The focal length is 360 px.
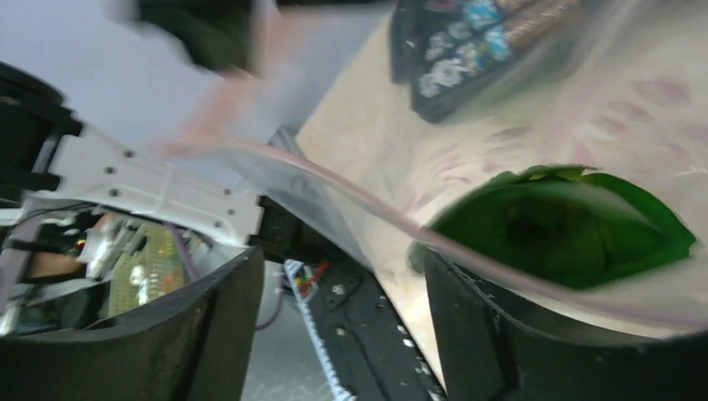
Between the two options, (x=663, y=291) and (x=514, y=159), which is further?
(x=514, y=159)

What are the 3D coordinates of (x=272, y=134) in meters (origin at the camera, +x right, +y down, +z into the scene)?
(-0.170, -0.142, 0.752)

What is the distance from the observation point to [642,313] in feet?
0.906

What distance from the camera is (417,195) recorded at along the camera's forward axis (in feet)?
1.502

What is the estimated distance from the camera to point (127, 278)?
2.877 feet

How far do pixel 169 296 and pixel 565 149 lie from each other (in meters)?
0.371

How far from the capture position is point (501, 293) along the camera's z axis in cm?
9.4

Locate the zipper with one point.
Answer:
(356,194)

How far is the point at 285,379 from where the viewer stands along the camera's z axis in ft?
1.670

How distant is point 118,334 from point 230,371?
5.0 centimetres

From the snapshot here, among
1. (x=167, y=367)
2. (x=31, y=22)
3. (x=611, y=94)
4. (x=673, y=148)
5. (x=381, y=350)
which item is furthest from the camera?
(x=31, y=22)

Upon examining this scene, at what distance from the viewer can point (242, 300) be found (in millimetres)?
115

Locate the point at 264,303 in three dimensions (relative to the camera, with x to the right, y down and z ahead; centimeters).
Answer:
(-14.9, 16.7, 59.7)

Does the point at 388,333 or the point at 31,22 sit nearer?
the point at 388,333

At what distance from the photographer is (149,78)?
0.582 meters

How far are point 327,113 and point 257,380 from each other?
0.456 meters

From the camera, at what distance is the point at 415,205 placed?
1.496ft

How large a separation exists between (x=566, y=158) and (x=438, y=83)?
0.523 feet
